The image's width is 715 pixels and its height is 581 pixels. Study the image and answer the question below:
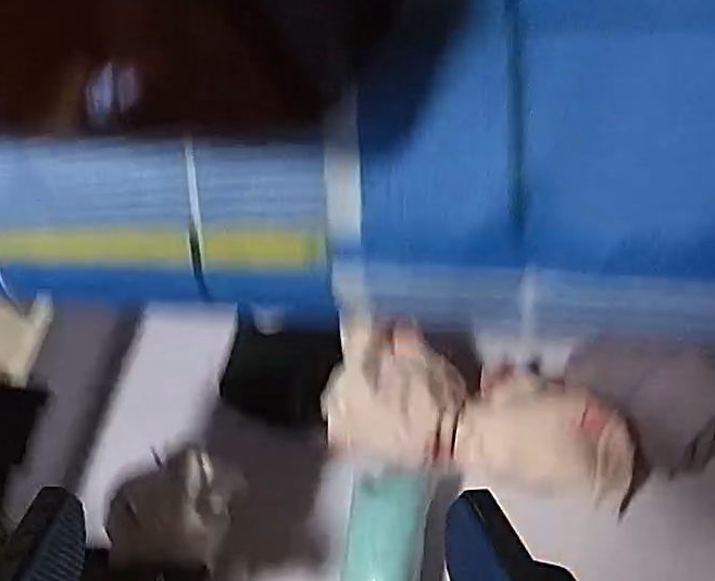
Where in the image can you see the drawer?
[703,540]

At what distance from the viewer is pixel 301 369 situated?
0.394m

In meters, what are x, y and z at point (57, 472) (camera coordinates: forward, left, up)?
(0.425, 0.210, -0.130)

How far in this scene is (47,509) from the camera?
95 millimetres

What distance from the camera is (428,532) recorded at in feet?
1.146

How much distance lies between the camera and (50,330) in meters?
0.423

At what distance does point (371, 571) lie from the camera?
32.4cm

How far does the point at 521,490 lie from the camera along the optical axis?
1.083ft

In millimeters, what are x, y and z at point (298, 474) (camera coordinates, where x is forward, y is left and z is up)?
(399, 35, -113)

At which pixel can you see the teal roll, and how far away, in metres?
(383, 572), 0.323 metres

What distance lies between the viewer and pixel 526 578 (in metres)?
0.089

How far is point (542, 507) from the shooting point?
0.324 meters
